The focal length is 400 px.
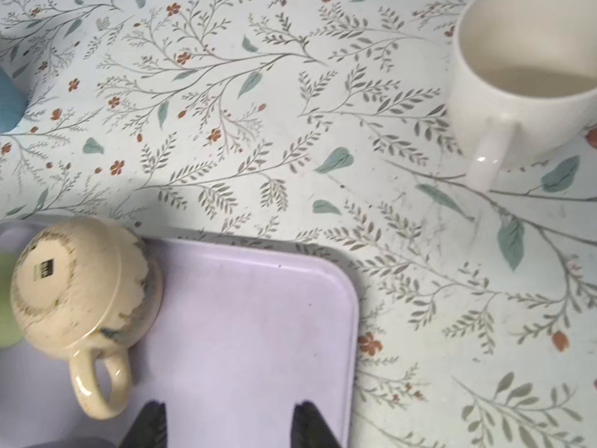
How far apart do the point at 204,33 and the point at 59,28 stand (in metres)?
0.228

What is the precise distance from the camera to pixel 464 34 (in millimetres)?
245

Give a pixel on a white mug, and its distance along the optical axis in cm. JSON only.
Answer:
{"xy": [546, 55], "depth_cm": 28.6}

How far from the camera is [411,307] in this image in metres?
0.293

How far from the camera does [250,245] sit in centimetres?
32.9

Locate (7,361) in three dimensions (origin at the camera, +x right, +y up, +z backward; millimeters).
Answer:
(-265, -117, -334)

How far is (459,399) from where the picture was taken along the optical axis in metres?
0.272

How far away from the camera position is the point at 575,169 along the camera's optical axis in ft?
0.993

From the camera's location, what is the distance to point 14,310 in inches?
9.87

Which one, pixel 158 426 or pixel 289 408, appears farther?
pixel 289 408

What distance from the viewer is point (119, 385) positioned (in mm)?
287

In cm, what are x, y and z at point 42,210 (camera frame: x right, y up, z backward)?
(-27.1, 1.3, -38.4)

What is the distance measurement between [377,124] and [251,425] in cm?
23.4

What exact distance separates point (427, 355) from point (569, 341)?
7.8 cm

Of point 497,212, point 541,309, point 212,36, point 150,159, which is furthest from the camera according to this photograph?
point 212,36

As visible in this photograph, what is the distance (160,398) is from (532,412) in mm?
240

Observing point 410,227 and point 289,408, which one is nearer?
point 289,408

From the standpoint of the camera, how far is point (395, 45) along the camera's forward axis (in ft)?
1.185
